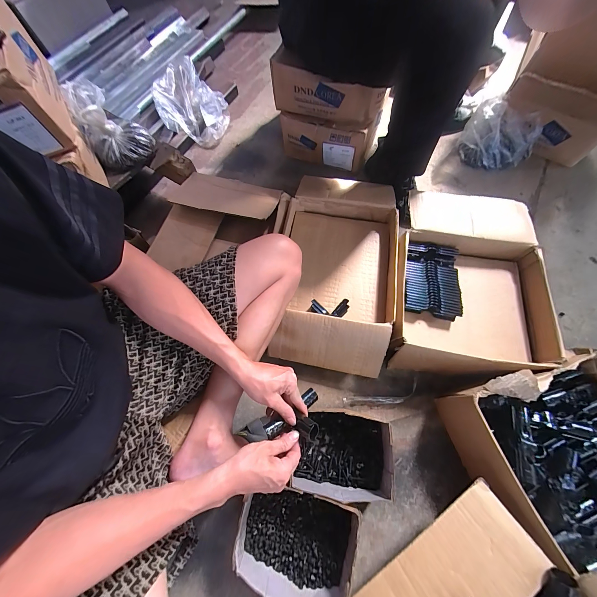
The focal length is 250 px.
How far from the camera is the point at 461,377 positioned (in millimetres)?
619

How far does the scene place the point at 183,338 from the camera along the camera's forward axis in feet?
1.357

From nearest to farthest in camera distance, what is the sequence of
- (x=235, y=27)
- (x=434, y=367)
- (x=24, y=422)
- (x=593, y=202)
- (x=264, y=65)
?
(x=24, y=422) < (x=434, y=367) < (x=593, y=202) < (x=264, y=65) < (x=235, y=27)

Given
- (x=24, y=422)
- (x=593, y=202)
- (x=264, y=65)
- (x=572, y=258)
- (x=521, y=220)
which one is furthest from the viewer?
(x=264, y=65)

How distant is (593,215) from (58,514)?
1.407 m

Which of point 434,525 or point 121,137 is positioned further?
point 121,137

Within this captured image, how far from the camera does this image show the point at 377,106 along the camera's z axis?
770 mm

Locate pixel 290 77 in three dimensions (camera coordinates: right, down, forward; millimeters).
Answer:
(-21, -615, 708)

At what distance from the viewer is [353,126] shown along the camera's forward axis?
77.6cm

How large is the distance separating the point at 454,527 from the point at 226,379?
1.495 feet

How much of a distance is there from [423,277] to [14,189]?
67.2 cm

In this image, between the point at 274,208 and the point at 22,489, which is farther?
the point at 274,208

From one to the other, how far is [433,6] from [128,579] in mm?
1009

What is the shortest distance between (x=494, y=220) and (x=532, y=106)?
0.434 metres

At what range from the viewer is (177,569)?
0.429 meters

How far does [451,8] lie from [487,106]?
393 millimetres

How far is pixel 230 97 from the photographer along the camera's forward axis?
1.007 m

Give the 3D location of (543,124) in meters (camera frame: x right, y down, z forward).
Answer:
(0.786, -0.558, 0.819)

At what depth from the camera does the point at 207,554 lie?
0.509 m

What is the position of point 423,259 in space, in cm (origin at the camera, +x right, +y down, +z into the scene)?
(32.1, -10.1, 65.2)

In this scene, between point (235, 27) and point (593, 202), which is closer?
point (593, 202)

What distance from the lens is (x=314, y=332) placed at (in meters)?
0.569

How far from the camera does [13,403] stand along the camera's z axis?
9.19 inches
